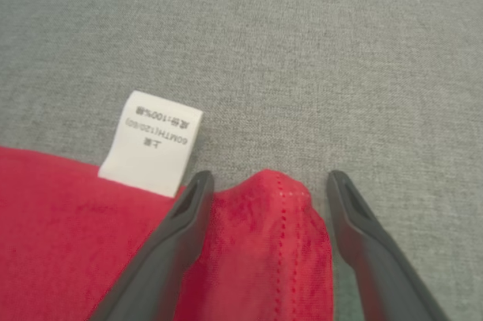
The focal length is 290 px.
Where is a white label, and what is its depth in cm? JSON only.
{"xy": [146, 161], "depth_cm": 9.2}
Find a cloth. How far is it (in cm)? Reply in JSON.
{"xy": [23, 232], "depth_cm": 8.5}
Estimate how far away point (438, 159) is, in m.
0.108
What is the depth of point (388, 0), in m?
0.157
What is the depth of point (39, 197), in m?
0.090
